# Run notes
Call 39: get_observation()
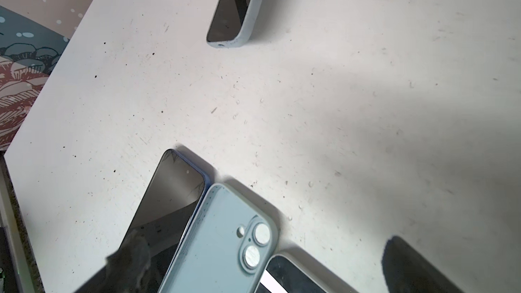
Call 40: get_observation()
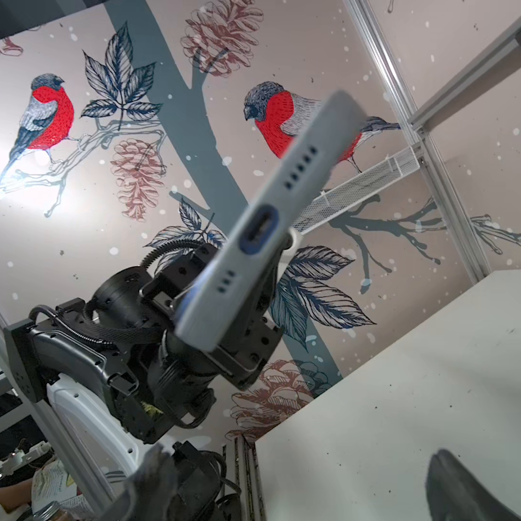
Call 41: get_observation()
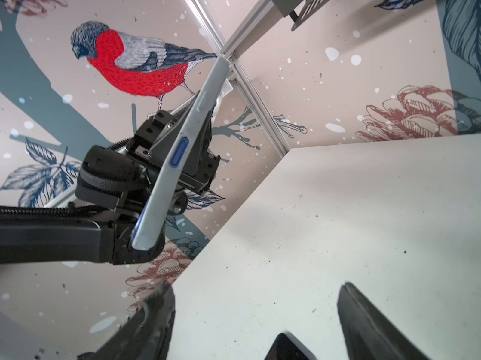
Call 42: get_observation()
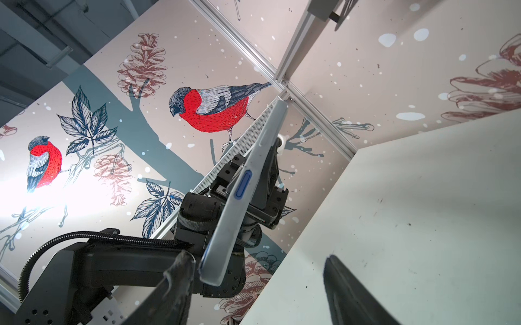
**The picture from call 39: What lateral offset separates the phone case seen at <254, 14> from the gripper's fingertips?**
10mm left

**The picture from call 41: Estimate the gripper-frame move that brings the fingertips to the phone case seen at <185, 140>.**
45mm left, 48mm up, 66mm forward

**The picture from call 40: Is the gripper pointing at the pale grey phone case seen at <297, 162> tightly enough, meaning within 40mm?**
No

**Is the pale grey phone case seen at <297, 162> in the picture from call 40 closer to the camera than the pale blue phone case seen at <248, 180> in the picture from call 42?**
Yes

